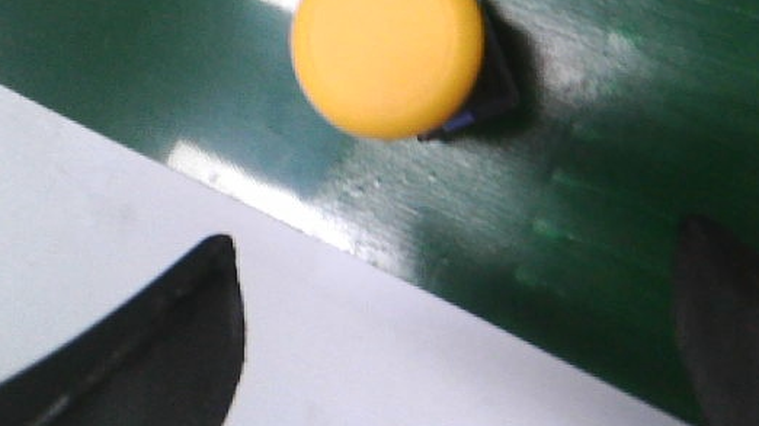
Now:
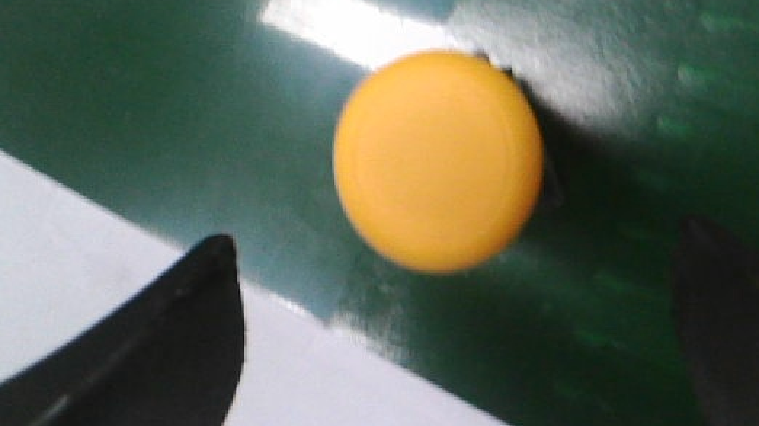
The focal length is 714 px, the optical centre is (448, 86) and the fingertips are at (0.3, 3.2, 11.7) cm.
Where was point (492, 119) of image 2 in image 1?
[435, 0]
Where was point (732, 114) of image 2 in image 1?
[677, 21]
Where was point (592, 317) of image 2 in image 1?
[549, 213]
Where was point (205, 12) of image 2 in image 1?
out of view
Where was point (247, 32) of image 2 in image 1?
out of view
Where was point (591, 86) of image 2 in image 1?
[545, 0]
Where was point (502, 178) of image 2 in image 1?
[444, 52]
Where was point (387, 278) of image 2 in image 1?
[357, 184]
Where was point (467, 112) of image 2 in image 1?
out of view
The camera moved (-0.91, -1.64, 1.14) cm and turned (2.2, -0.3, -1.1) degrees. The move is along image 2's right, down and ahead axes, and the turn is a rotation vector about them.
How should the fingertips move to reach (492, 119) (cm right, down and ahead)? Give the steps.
Match in image 1: (435, 0)
Lens distortion: small
Corrected for the turn = (435, 0) rotated by (-2.2, 0.3, 1.1) degrees = (440, 28)
Parallax in y = 28 - 119 = -91 px
Pixels from centre = 28 - 86 = -58 px
Depth = (focal length × move down - pixels from centre × move ahead) / parallax = (714 × (-1.64) - (-58) × 1.14) / (-91) = (-1170.96 - (-66.12)) / (-91) = -1104.84 / (-91) = 12.1 cm
Right of the camera = (x - centre x) × depth / focal length = (492 - 448) × 12.1 / 714 = 0.7 cm
Down from the camera = (y - centre y) × depth / focal length = (119 - 86) × 12.1 / 714 = 0.6 cm
From the fingertips = (right, down, depth) - fingertips = (0.7, 0.6, 12.1) - (0.3, 3.2, 11.7) = (0.4, -2.6, 0.4) cm
Between the fingers? no
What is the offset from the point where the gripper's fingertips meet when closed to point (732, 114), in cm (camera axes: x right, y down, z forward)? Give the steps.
Match in image 1: (677, 21)
Lens distortion: small
Corrected for the turn = (677, 21) rotated by (-2.2, 0.3, 1.1) degrees = (681, 53)
Parallax in y = 53 - 114 = -61 px
Pixels from centre = 53 - 86 = -33 px
Depth = (focal length × move down - pixels from centre × move ahead) / parallax = (714 × (-1.64) - (-33) × 1.14) / (-61) = (-1170.96 - (-37.62)) / (-61) = -1133.34 / (-61) = 18.6 cm
Right of the camera = (x - centre x) × depth / focal length = (732 - 448) × 18.6 / 714 = 7.4 cm
Down from the camera = (y - centre y) × depth / focal length = (114 - 86) × 18.6 / 714 = 0.7 cm
From the fingertips = (right, down, depth) - fingertips = (7.4, 0.7, 18.6) - (0.3, 3.2, 11.7) = (7.1, -2.5, 6.9) cm
Between the fingers? no
